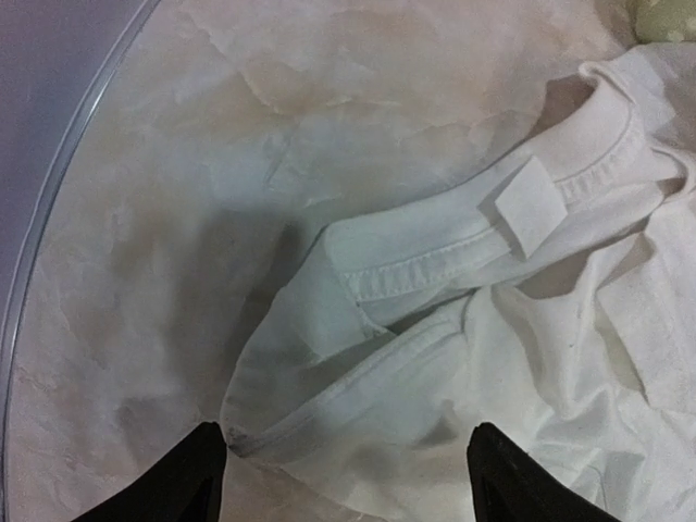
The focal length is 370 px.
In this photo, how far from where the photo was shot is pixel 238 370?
4.56 inches

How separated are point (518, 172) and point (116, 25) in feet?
0.595

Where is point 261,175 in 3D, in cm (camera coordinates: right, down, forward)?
(-2.9, -2.8, 12.5)

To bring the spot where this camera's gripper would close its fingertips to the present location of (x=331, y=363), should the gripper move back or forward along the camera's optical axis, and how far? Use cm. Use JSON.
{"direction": "forward", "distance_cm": 2.2}

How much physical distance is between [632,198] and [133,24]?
22.6cm

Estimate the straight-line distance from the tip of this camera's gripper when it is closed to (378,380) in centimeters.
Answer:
2.5

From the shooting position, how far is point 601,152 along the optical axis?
0.110 m

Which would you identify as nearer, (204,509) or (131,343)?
(204,509)

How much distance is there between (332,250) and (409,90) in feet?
0.217

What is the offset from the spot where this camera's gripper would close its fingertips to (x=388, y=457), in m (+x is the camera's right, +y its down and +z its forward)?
(0.015, 0.018, 0.022)

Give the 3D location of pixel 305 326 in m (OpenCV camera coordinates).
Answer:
(-0.013, 0.023, 0.115)

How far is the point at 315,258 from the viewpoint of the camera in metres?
0.117

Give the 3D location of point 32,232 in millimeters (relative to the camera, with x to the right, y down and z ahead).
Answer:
(-137, -10, 121)

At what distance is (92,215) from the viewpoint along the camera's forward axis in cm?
12.2

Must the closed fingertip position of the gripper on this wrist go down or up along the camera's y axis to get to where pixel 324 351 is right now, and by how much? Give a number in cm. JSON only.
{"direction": "up", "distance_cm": 2.2}

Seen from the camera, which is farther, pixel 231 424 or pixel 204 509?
pixel 231 424

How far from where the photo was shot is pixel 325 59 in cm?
12.6

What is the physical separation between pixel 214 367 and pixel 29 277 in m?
0.096

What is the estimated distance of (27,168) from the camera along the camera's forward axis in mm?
121

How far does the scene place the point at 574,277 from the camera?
11.8 cm

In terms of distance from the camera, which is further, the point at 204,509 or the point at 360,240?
the point at 360,240

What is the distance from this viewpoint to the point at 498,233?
0.394 feet

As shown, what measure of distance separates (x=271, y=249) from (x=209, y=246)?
2.2 centimetres

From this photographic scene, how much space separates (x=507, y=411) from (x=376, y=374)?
0.054 m

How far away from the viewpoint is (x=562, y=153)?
11.6 centimetres
